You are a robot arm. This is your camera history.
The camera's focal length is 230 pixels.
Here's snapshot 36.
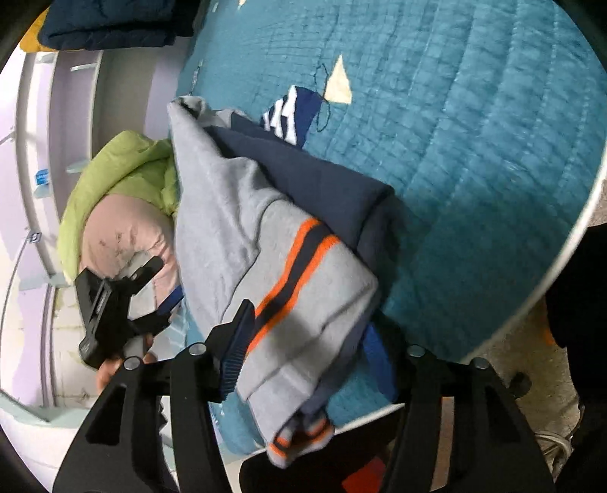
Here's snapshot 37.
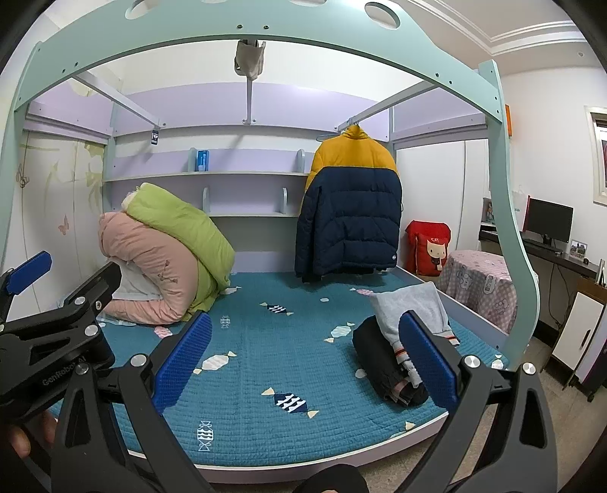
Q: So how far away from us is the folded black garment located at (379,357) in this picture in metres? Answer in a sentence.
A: It's about 0.575m away.
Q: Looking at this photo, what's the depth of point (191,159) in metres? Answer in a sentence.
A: Its depth is about 1.155m.
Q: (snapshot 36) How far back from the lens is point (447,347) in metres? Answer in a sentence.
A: I'd say 0.093m.
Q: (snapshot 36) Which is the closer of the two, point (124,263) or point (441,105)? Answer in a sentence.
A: That's point (441,105).
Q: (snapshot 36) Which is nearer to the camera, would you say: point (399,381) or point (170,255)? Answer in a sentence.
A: Point (399,381) is closer.
